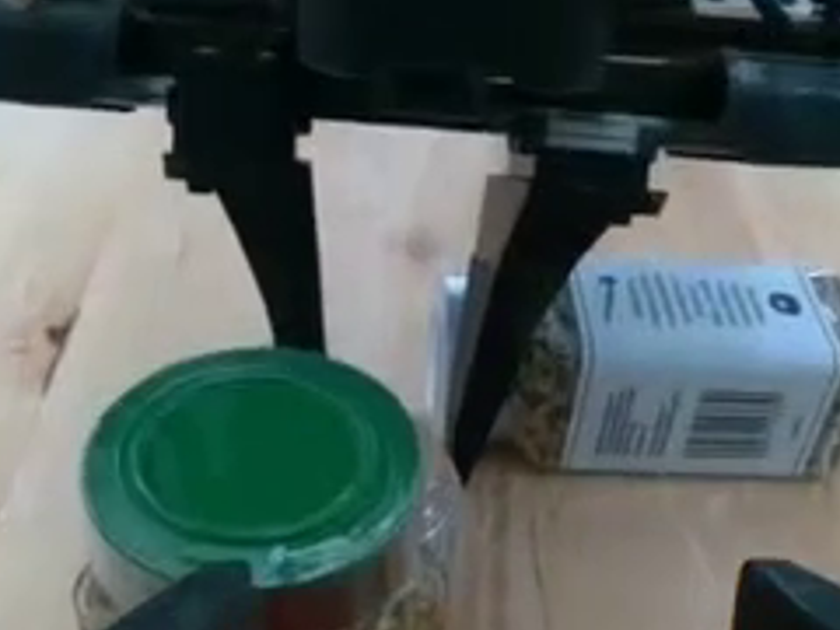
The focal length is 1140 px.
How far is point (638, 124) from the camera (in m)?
0.235
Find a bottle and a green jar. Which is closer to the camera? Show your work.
Bottle: pixel (680, 369), depth ≈ 27.4 cm
Green jar: pixel (253, 488), depth ≈ 14.4 cm
Comparison: 14.4 < 27.4
Answer: green jar
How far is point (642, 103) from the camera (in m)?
0.235
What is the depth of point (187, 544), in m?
0.136
